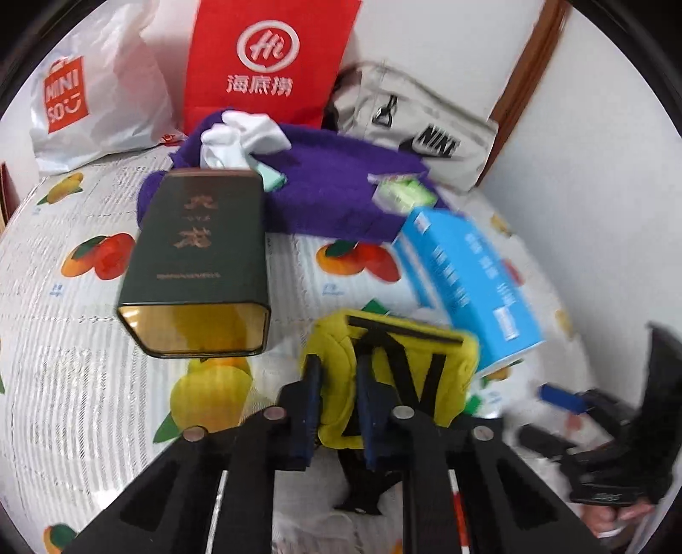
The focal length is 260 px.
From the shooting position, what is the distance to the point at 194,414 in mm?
124

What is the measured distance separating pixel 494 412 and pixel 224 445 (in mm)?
215

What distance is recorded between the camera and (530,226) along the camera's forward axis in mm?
521

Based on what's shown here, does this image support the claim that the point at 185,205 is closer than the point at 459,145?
Yes

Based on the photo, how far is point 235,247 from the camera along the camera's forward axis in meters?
0.124

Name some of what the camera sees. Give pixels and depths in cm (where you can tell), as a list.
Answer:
- yellow pouch [408, 367]: 13.3 cm
- red paper bag [269, 60]
- dark green tin [200, 256]: 11.4 cm
- white plastic bag [94, 94]
- white cloth [243, 132]: 22.3 cm
- purple towel [333, 188]: 29.8 cm

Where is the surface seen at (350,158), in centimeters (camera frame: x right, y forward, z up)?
(2.1, 36.5, 21.2)

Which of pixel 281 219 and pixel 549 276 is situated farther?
pixel 549 276

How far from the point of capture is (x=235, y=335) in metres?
0.132

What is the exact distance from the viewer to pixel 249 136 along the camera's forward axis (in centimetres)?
22.0

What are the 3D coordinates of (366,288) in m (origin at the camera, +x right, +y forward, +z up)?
(0.026, 0.224, 0.007)

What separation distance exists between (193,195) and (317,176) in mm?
203

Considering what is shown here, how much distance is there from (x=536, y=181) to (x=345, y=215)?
0.604 meters

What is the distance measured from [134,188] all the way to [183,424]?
254 mm

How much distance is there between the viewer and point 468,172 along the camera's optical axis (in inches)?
17.00

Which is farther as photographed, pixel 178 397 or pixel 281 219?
pixel 281 219

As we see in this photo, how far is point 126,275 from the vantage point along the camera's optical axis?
0.318 ft

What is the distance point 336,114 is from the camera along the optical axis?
372 millimetres
